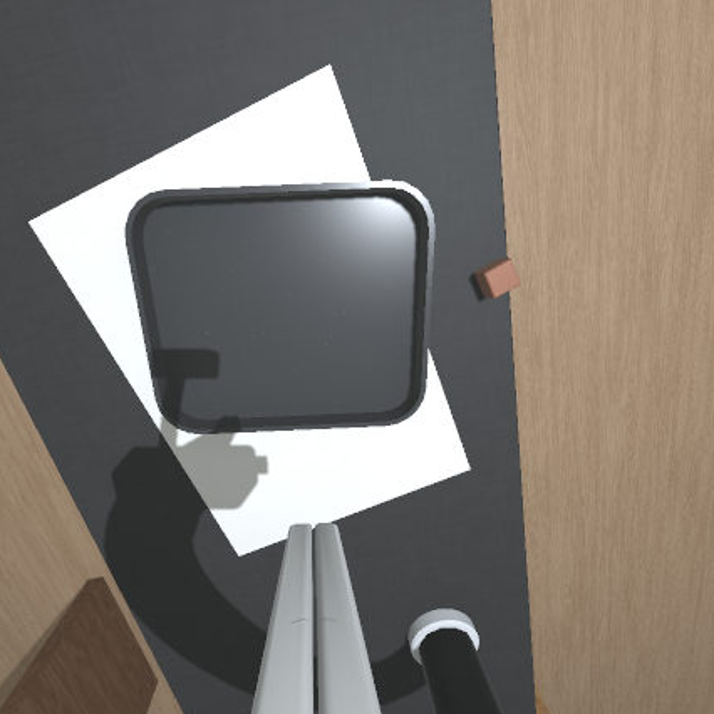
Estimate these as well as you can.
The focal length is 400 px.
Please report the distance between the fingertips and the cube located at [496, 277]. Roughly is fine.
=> 13 inches.
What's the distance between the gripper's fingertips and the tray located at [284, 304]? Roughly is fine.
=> 12 inches.
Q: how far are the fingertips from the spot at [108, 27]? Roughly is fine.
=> 17 inches.
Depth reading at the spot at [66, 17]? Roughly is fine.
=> 12 inches.
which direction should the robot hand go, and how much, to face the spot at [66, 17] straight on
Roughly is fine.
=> 7 inches to the left, 9 inches up.
